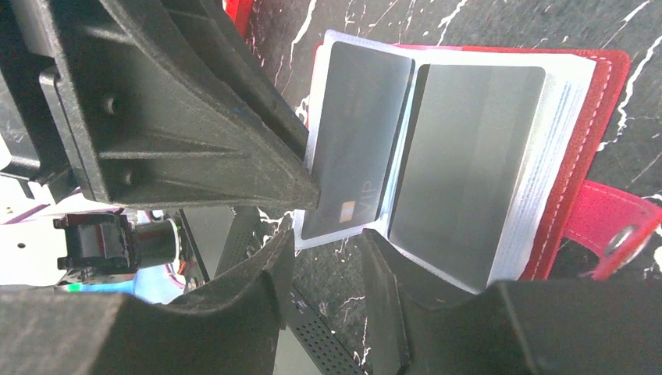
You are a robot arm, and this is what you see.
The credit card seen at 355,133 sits 0.05m from the gripper's fingertips.
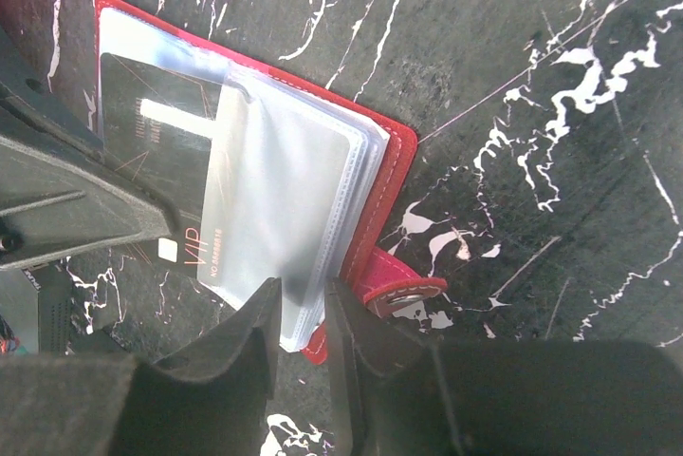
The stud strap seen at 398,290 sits 0.04m from the gripper's fingertips.
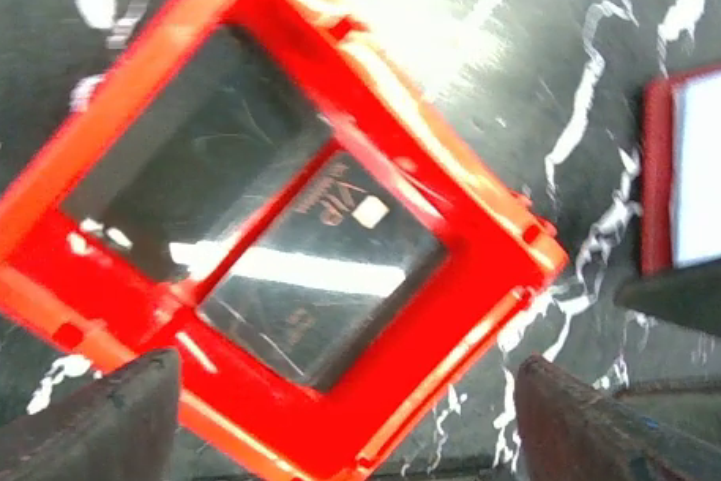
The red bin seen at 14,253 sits 0.10m from the gripper's fingertips.
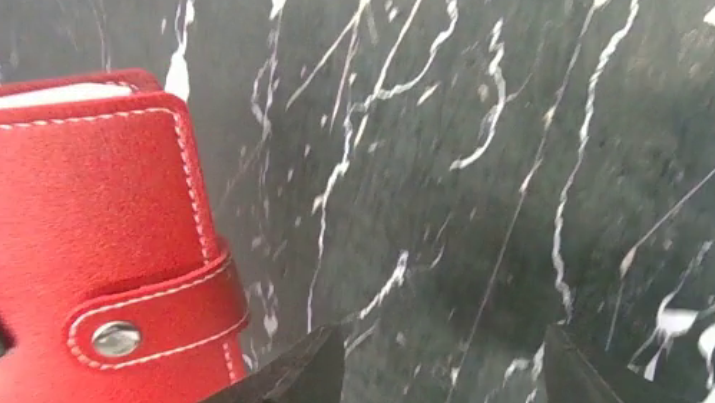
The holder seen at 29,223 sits 0.09m from the gripper's fingertips.
